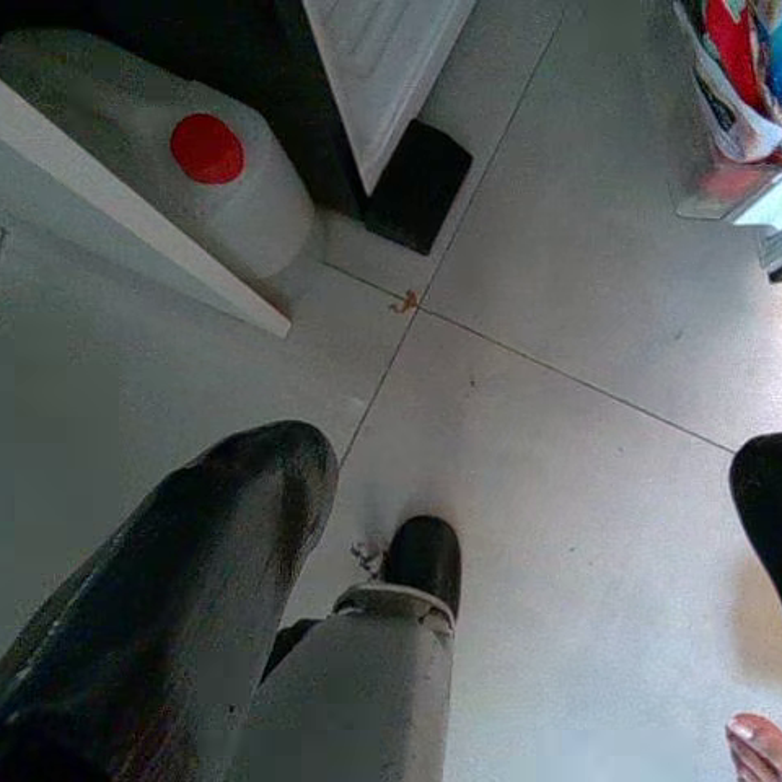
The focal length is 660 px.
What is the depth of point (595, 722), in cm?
63.0
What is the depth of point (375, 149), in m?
0.565
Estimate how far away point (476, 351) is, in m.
0.651
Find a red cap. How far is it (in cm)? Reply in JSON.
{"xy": [209, 149], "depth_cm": 42.3}
